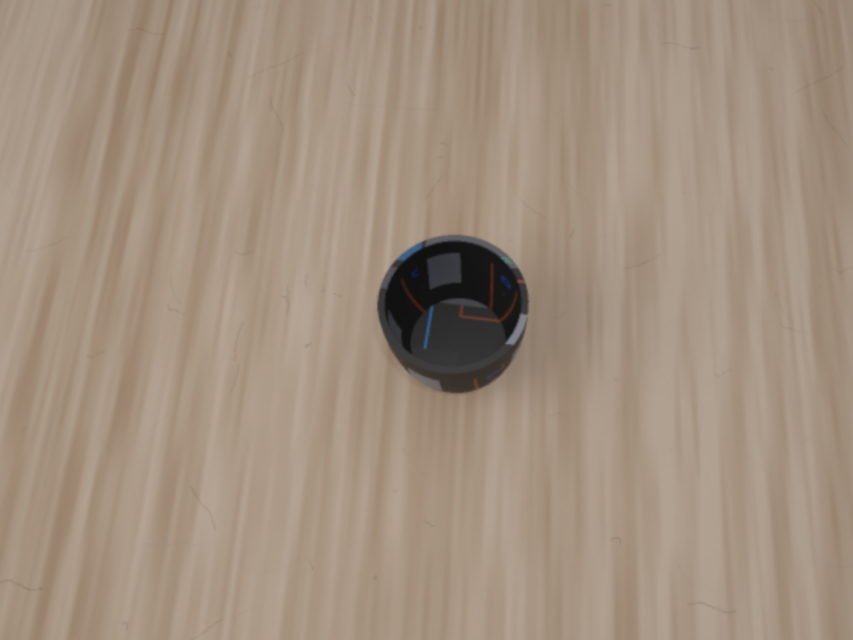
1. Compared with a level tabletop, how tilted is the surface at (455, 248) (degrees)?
89 degrees
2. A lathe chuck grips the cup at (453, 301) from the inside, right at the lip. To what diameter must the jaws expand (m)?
0.042 m
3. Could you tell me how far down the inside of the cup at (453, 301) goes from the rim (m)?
0.034 m
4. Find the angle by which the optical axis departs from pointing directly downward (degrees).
23 degrees
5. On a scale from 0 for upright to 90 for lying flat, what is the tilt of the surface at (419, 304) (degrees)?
16 degrees
